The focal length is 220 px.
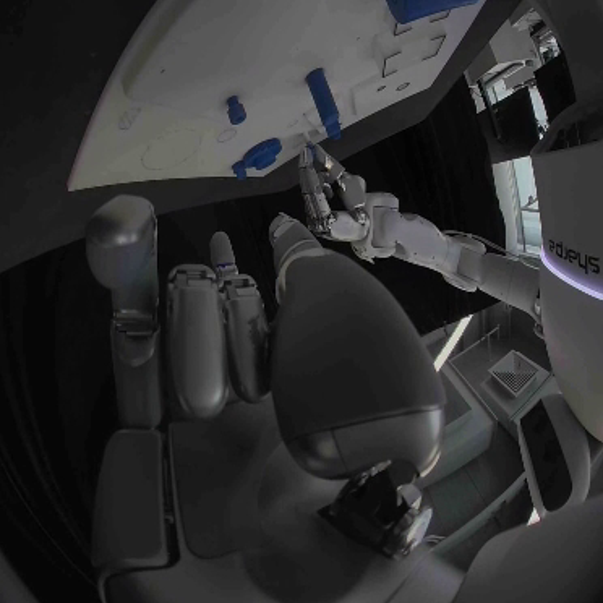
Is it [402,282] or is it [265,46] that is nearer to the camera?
[265,46]

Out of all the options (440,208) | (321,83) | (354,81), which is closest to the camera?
(321,83)

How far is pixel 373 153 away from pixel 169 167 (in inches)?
50.27

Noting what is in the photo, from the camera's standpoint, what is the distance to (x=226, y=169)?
0.940 feet

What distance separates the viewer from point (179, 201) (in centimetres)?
31.4

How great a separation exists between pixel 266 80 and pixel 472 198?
1671 mm

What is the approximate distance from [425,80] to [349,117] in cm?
14.5

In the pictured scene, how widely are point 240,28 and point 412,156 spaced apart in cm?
147.0

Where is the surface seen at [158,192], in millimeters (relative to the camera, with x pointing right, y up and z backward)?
(-187, 112, -230)

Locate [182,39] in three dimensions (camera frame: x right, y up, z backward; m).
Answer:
(-0.052, 0.094, -0.059)

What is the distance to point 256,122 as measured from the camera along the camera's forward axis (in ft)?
0.634

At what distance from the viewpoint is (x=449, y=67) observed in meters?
0.231

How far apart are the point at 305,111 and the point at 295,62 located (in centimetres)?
12.2

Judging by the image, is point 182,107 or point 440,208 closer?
point 182,107

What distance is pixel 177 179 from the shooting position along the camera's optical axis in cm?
22.9

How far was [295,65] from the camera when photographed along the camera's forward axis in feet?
0.393

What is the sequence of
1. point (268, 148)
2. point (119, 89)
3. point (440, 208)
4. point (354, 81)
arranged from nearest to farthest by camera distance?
point (119, 89)
point (354, 81)
point (268, 148)
point (440, 208)

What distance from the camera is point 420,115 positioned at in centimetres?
51.5

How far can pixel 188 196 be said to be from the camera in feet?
1.048

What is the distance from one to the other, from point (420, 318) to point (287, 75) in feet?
5.272

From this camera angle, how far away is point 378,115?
1.221 feet

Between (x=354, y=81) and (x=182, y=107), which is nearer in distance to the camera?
(x=182, y=107)

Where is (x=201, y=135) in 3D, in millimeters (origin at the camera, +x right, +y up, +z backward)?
(-94, 127, -169)
